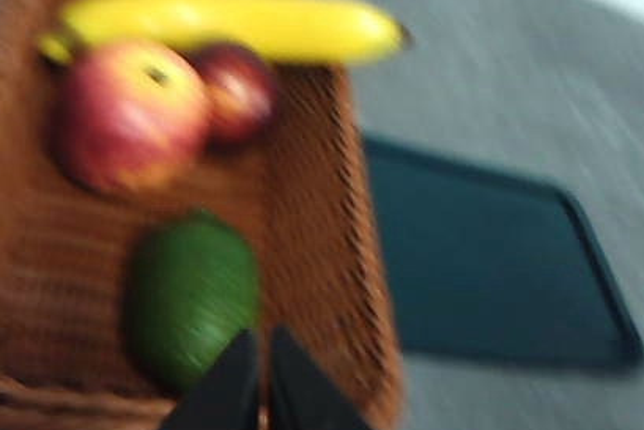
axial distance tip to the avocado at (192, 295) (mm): 148
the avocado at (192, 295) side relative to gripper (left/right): left
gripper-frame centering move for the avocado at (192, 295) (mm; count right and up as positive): -30, -74
